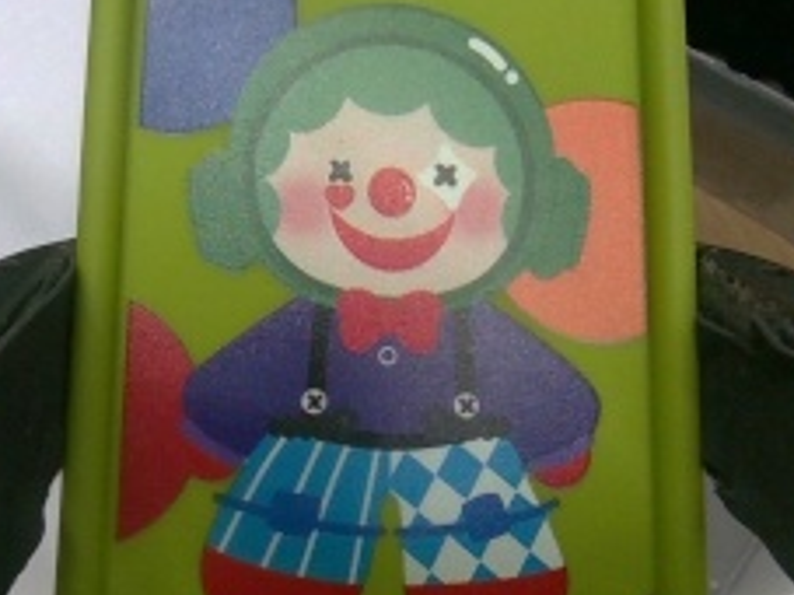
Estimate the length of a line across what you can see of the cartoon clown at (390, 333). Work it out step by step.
Physical size ~ 5.9 cm
Opposite edges: (387, 549), (397, 7)
Size in the image = sqrt((397 - 387)**2 + (549 - 7)**2) = 542 px
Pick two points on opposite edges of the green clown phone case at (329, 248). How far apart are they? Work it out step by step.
Physical size ~ 6.6 cm
Opposite edges: (82, 248), (690, 248)
Size in the image = 690 - 82 = 608 px
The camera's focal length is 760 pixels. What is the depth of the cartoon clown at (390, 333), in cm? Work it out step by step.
Distance = focal length * physical size / size in the image = 760 * 5.9 / 542 = 8.3 cm
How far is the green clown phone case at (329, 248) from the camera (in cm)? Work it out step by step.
Distance = focal length * physical size / size in the image = 760 * 6.6 / 608 = 8.2 cm
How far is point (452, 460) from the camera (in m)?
0.080
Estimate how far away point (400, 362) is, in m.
0.082
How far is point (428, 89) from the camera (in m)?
0.085
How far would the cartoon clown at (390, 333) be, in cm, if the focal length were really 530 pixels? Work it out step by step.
Distance = focal length * physical size / size in the image = 530 * 5.9 / 542 = 5.8 cm
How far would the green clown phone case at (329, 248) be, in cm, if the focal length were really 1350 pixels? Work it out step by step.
Distance = focal length * physical size / size in the image = 1350 * 6.6 / 608 = 14.7 cm
